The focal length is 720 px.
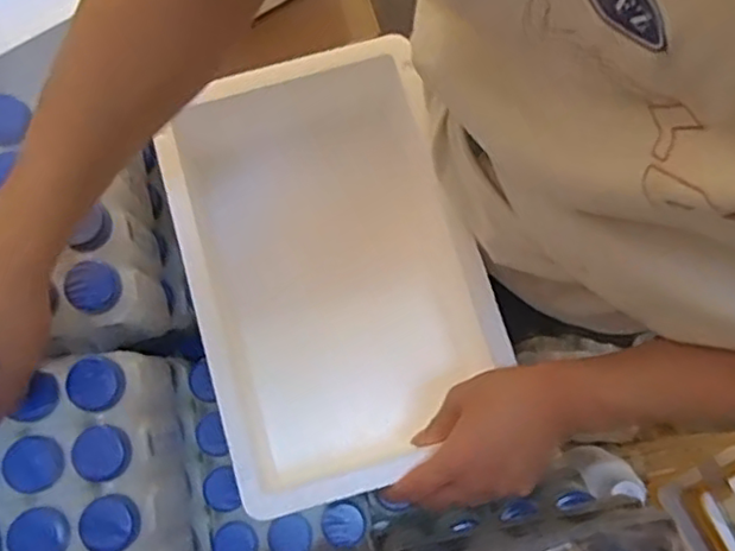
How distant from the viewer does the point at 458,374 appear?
65.0cm

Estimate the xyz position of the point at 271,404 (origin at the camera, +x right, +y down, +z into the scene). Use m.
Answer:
(-0.092, 0.123, 0.678)

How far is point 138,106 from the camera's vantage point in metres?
0.389

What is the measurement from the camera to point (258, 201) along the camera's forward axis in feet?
2.215

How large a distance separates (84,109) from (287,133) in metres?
0.296

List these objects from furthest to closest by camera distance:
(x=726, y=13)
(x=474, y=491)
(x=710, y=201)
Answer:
(x=474, y=491)
(x=710, y=201)
(x=726, y=13)

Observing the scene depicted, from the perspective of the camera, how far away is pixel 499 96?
0.349m

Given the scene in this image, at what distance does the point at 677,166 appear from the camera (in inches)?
10.18

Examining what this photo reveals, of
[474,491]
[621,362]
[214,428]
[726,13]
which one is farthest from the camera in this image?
[214,428]

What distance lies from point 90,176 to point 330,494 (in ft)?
0.925

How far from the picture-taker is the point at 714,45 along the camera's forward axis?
211 mm

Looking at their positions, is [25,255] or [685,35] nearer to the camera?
[685,35]

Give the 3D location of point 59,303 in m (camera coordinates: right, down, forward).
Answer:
(-0.228, 0.021, 0.521)

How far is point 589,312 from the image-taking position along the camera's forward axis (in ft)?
1.809

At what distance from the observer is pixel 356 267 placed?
0.697m

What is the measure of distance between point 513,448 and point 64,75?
36.6cm

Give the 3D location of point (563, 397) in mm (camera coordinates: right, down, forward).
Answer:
(129, 80, 481)

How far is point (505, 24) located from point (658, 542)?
411mm

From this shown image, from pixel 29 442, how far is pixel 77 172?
221 millimetres

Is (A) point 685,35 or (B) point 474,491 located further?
(B) point 474,491

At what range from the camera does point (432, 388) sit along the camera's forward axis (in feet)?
2.125

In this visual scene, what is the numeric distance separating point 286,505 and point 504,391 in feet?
0.578

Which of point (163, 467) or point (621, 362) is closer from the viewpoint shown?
point (621, 362)
